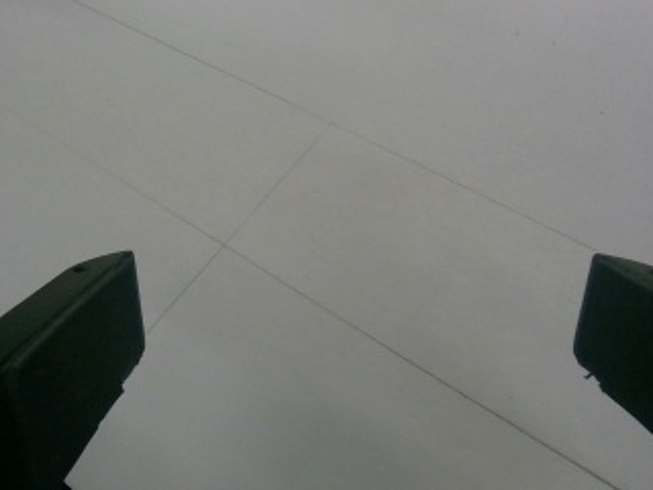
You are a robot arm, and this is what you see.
**Give the depth of point <101, 123> relative to the camera. Give it in centimetres.**
around 24.6 centimeters

**Identify the one closer to the camera: point <278, 415> or point <551, 39>.**
point <278, 415>

**So how far away from us is point <296, 425> in this picture, in centimetres?**
around 17.0 centimeters

**Distance of point <256, 197> relative to point <474, 388>, in centimetres?**
around 13.2 centimeters

**Work out how far point <474, 388> is from the camera's viewpoint. Give it in centimetres.**
around 17.7 centimeters

**What distance separates point <164, 421> from point <101, 123>, in centimetres?**
around 16.9 centimeters

**From this vantage point, how far off is point <164, 421>, in centimetres?**
around 17.1 centimeters

**How far back from the lens is point <256, 197>, in centimetres?**
around 22.2 centimeters

